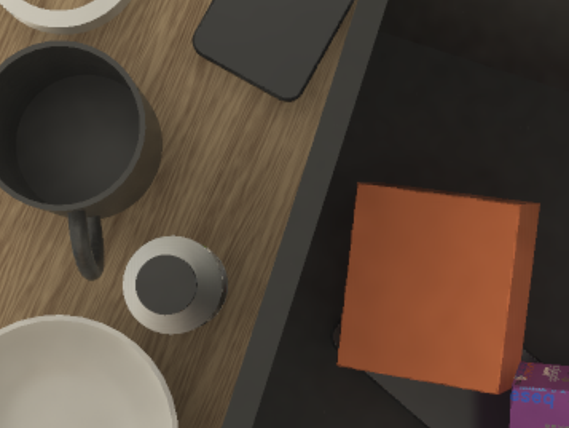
Prompt: Check whether the distance from the camera to the mug at column 69, row 139 is below 52in.
Response: Yes

Prompt: how far is it the mug at column 69, row 139 to point column 545, row 315
Response: Approx. 11.8in

Prompt: closer one? point column 380, row 0 / point column 123, row 31
Response: Point column 380, row 0

Prompt: Need depth of point column 545, row 315 from the camera.
Response: Approx. 34.4in

Prompt: Is the camera more than 10in away from point column 354, row 427?
Response: Yes

